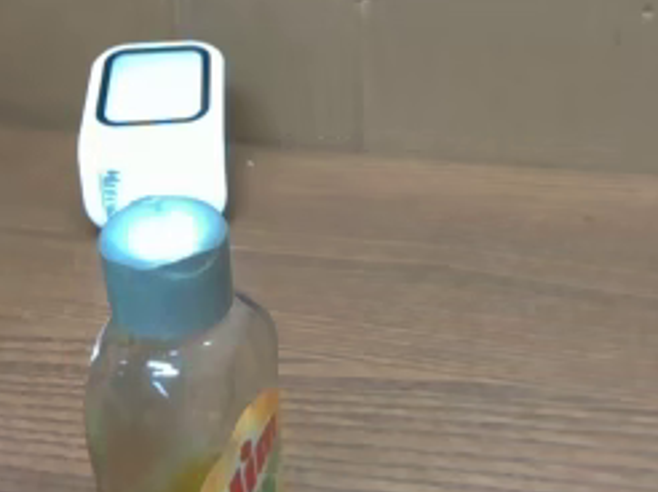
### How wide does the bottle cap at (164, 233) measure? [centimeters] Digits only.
3.0

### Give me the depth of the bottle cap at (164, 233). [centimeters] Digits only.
20.7

